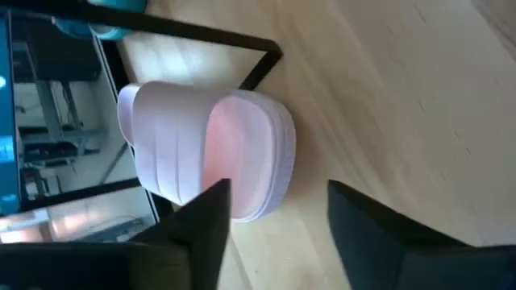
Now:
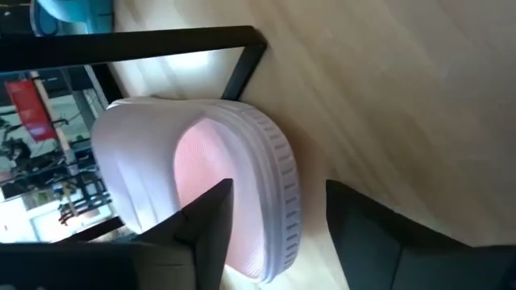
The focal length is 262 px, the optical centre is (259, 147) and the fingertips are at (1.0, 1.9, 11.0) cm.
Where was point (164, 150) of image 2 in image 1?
[200, 116]
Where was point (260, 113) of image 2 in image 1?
[275, 100]
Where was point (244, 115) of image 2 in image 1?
[264, 97]
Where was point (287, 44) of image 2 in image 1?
[296, 56]
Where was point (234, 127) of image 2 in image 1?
[257, 103]
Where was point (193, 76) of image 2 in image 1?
[211, 75]
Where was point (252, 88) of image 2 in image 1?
[265, 84]
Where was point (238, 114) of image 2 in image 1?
[259, 96]
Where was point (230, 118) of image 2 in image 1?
[253, 97]
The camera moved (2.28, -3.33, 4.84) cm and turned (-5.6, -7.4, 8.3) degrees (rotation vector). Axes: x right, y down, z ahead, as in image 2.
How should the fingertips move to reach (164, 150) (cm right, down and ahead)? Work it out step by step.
In image 1: (200, 116)
Lens distortion: small
Corrected for the turn = (200, 116) rotated by (5.6, 7.4, -8.3) degrees = (228, 97)
Disparity in x = 228 − 164 = 64 px
Pixels from centre = 228 − 259 = -31 px
Depth = (focal length × move right − pixels from centre × move ahead) ÷ disparity = (262 × 2.28 − (-31) × 4.84) ÷ 64 = (597.36 − (-150.04)) ÷ 64 = 747.4 ÷ 64 = 11.7 cm
Right of the camera = (x − centre x) × depth ÷ focal length = (164 − 259) × 11.7 ÷ 262 = -4.2 cm
Down from the camera = (y − centre y) × depth ÷ focal length = (150 − 147) × 11.7 ÷ 262 = 0.1 cm
Offset = (right, down, depth) − fingertips = (-4.2, 0.1, 11.7) − (1.0, 1.9, 11.0) = (-5.2, -1.8, 0.7) cm
Between the fingers? no
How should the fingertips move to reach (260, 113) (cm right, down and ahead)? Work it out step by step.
In image 1: (275, 100)
Lens distortion: small
Corrected for the turn = (275, 100) rotated by (5.6, 7.4, -8.3) degrees = (301, 68)
Disparity in y = 68 − 113 = -45 px
Pixels from centre = 68 − 147 = -79 px
Depth = (focal length × move down − pixels from centre × move ahead) ÷ disparity = (262 × (-3.33) − (-79) × 4.84) ÷ (-45) = (-872.46 − (-382.36)) ÷ (-45) = -490.1 ÷ (-45) = 10.9 cm
Right of the camera = (x − centre x) × depth ÷ focal length = (260 − 259) × 10.9 ÷ 262 = 0.0 cm
Down from the camera = (y − centre y) × depth ÷ focal length = (113 − 147) × 10.9 ÷ 262 = -1.4 cm
Offset = (right, down, depth) − fingertips = (0.0, -1.4, 10.9) − (1.0, 1.9, 11.0) = (-1.0, -3.3, -0.1) cm
Between the fingers? no
